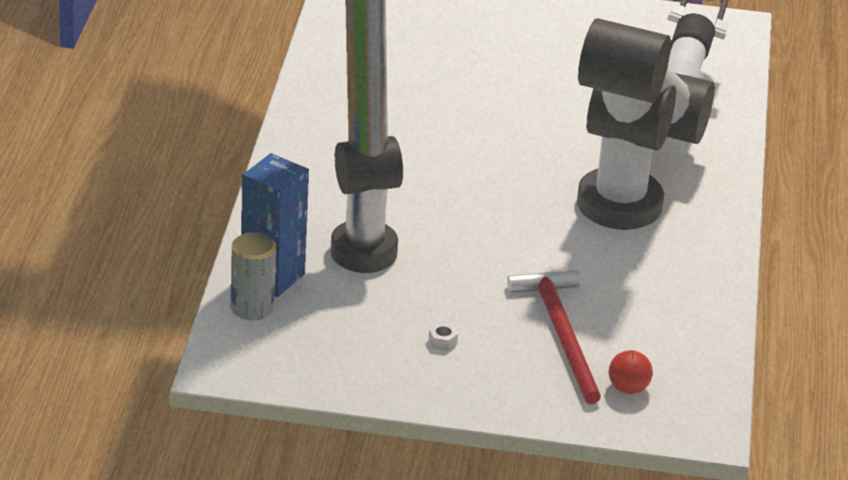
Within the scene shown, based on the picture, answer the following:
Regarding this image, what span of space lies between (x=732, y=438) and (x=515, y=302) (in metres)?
0.43

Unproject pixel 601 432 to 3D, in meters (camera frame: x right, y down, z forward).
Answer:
(0.256, 0.277, 3.703)

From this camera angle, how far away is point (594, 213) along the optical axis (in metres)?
4.11

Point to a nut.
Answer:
[443,336]

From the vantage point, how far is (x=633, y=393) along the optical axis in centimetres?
376.1

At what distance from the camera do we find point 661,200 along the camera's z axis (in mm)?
4132

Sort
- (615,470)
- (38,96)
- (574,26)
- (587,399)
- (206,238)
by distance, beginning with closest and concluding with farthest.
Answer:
1. (587,399)
2. (574,26)
3. (615,470)
4. (206,238)
5. (38,96)

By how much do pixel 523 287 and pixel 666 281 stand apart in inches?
9.17

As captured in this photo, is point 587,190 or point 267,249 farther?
point 587,190

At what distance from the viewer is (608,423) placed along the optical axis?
146.45 inches

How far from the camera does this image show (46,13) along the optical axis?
6.29 metres

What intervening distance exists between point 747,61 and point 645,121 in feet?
2.02

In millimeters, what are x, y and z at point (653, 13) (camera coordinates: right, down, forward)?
(418, -412, 4674)

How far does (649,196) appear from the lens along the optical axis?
162.78 inches

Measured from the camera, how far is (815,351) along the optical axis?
5.37 meters

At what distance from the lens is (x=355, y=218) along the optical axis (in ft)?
12.95

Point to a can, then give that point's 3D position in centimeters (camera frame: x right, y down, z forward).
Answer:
[253, 276], at (-25.3, 5.4, 381.5)

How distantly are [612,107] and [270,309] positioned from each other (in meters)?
0.62

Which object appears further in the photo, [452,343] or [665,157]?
[665,157]
